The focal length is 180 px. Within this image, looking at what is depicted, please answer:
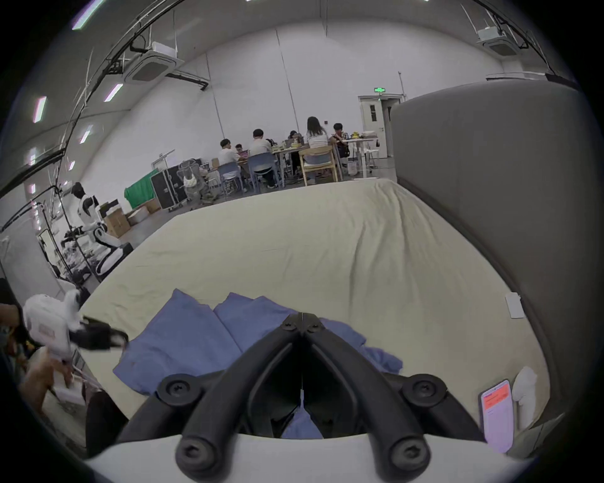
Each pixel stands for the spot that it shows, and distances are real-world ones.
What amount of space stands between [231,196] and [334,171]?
2.463 m

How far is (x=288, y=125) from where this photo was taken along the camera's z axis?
16.174 ft

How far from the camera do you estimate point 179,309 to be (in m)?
0.414

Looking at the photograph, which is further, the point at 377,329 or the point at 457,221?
the point at 457,221

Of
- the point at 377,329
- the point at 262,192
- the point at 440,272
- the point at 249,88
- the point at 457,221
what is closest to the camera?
the point at 377,329

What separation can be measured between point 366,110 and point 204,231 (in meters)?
6.033

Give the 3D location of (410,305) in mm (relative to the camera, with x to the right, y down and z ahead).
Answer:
(231, 135, 322)

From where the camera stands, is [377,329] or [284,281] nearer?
[377,329]

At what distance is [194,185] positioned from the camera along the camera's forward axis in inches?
126.63

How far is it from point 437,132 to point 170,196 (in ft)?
19.511

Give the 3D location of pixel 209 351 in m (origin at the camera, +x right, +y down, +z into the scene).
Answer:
(-0.194, 0.231, 0.300)

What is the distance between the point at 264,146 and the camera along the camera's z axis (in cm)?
281.5

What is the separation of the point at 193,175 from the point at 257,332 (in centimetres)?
385.9

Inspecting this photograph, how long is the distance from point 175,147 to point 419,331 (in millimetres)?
8354

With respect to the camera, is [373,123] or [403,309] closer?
[403,309]

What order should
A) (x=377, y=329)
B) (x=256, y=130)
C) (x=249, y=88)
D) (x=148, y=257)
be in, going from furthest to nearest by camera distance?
(x=249, y=88) > (x=256, y=130) > (x=148, y=257) > (x=377, y=329)

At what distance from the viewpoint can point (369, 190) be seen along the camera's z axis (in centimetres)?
96.8

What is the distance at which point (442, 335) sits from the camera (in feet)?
0.782

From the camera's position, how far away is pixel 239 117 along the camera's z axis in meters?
4.824

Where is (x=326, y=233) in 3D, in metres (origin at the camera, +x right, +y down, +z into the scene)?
(0.090, -0.029, 0.642)

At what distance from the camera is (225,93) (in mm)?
4327

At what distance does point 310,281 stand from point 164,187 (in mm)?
5776

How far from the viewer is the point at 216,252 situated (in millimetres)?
684
